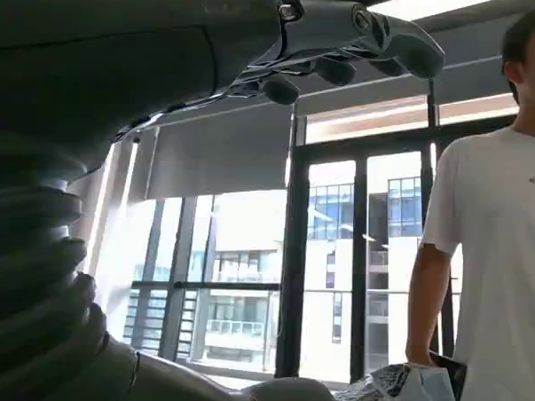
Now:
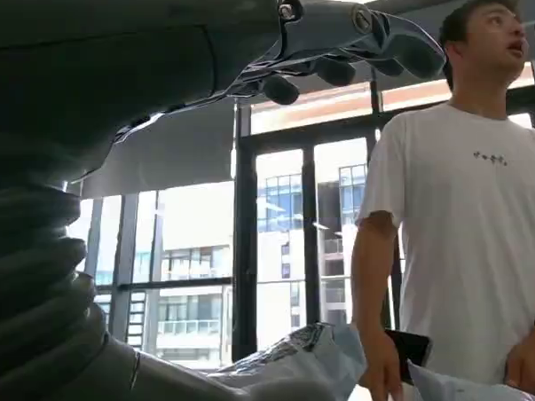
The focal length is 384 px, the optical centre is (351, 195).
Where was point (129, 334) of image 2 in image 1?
[182, 330]
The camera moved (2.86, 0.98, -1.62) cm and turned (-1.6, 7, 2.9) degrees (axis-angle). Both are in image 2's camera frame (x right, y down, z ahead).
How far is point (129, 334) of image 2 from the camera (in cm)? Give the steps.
Same point in image 1: (182, 330)
Lens distortion: small
Without the rotation = (182, 330) rotated by (1.6, -7, -2.9) degrees = (132, 336)
Disparity in x = 132 - 129 = 3 px, too small to triangulate
Depth by eye ≈ 263.6 cm
